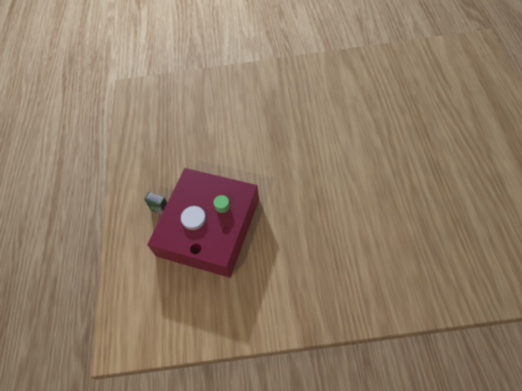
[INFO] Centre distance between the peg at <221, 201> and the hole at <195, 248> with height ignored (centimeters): 10.2 cm
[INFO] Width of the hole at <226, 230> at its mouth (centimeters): 1.6 cm
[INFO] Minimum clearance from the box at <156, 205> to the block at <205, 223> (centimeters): 1.5 cm
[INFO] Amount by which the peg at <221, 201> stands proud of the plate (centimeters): 1.8 cm
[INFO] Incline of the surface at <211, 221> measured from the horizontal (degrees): 0°
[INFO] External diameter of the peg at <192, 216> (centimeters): 4.6 cm
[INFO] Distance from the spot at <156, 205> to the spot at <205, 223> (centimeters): 12.5 cm
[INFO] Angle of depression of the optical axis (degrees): 59°
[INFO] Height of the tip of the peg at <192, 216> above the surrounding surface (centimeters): 1.1 cm
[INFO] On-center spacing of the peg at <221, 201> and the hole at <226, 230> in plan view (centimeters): 5.5 cm
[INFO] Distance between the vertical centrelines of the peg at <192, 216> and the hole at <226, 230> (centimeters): 7.1 cm
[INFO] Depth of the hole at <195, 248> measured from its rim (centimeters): 2.8 cm
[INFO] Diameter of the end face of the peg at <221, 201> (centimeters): 2.9 cm
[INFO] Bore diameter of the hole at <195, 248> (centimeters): 2.2 cm
